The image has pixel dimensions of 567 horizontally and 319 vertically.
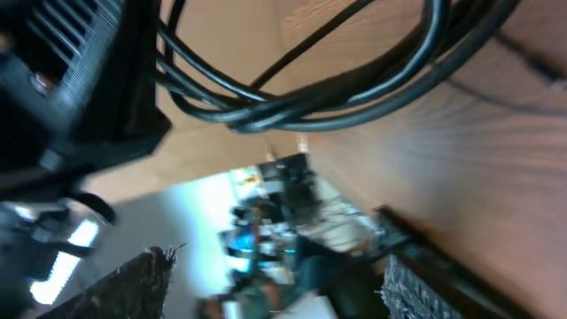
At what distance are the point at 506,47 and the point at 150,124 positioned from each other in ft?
0.89

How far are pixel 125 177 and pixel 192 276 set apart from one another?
361.7 centimetres

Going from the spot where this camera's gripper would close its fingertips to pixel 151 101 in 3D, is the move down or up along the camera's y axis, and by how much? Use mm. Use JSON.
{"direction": "up", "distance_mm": 60}

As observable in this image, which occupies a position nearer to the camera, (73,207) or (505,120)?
(73,207)

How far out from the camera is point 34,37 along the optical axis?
10.6 centimetres

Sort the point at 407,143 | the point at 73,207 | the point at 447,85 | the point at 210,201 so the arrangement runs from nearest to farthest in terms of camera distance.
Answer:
the point at 73,207
the point at 447,85
the point at 407,143
the point at 210,201

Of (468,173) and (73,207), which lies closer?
(73,207)

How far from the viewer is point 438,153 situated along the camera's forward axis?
336 mm

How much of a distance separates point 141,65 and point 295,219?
385.1 centimetres

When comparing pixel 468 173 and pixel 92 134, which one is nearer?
pixel 92 134

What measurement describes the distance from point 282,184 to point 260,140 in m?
3.00

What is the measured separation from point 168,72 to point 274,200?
3789 mm

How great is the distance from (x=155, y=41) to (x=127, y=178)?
779 mm

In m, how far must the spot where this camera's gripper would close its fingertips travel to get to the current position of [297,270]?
2.05

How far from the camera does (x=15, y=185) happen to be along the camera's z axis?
102 mm

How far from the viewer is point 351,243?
3.01 m

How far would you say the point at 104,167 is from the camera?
5.31 inches

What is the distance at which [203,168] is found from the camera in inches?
32.99

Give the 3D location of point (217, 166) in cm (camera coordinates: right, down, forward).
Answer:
(-18.7, 2.5, 84.7)

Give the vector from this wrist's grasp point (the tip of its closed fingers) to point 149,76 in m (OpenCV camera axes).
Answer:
(-0.055, -0.069, 0.025)

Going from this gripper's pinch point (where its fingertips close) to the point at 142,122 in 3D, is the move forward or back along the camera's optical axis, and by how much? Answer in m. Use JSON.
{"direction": "forward", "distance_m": 0.037}

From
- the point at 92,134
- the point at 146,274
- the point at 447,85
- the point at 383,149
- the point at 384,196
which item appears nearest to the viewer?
the point at 146,274

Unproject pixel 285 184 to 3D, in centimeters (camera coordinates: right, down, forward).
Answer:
(6.0, 35.5, 379.9)

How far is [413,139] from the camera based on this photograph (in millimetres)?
376

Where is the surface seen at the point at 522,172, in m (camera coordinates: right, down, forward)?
(0.208, 0.013, 0.245)

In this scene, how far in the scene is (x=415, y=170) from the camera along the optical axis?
388 mm

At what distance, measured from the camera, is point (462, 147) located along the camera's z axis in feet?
0.98
